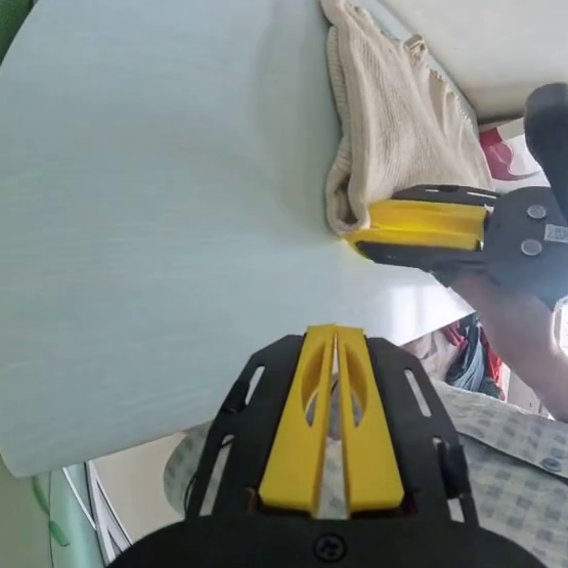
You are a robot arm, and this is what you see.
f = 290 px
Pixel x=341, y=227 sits 0.197 m from the camera.
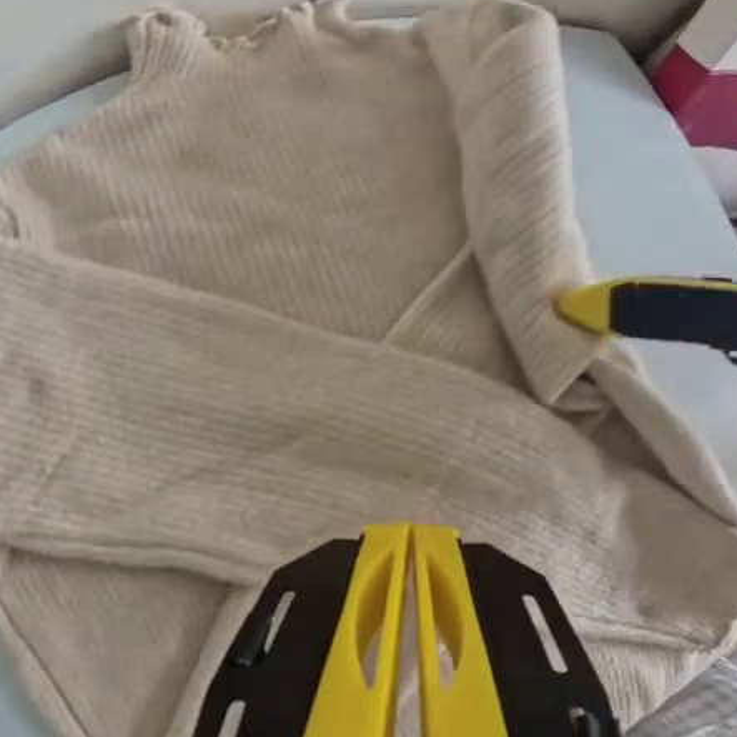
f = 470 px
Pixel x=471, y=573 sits 0.094 m from the camera.
